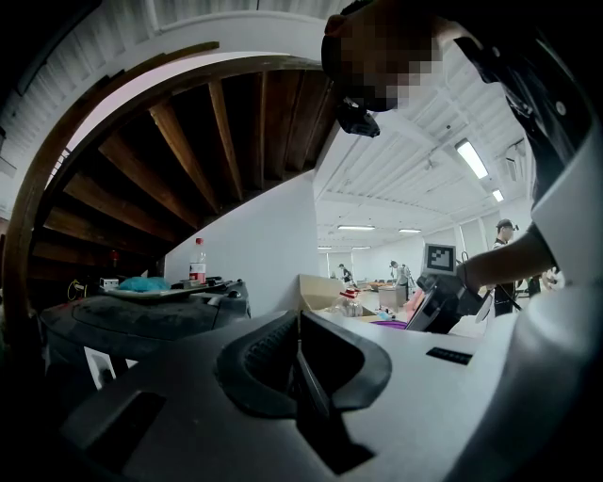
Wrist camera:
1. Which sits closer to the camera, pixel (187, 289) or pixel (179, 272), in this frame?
pixel (187, 289)
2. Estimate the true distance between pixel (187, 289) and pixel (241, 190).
4.1 ft
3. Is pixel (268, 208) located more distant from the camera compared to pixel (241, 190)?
yes
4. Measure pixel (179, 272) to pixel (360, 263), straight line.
16.6 ft
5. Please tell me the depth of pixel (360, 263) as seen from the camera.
16.0 ft
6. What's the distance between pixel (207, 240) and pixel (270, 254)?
2.3 ft
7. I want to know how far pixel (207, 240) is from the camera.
4.4 ft
